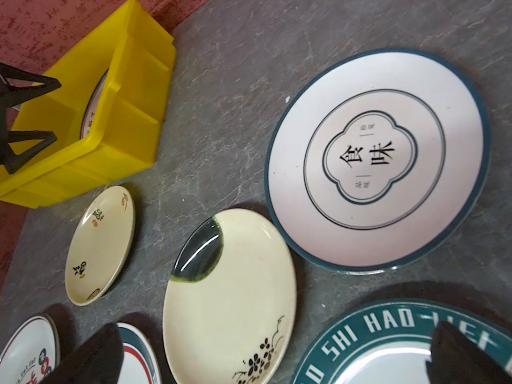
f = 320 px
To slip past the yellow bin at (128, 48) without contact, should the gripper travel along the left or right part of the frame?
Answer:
right
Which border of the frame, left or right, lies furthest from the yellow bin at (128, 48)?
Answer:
right
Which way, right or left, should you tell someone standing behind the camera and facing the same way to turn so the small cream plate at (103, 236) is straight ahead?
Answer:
left
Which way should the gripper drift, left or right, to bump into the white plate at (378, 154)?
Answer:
right
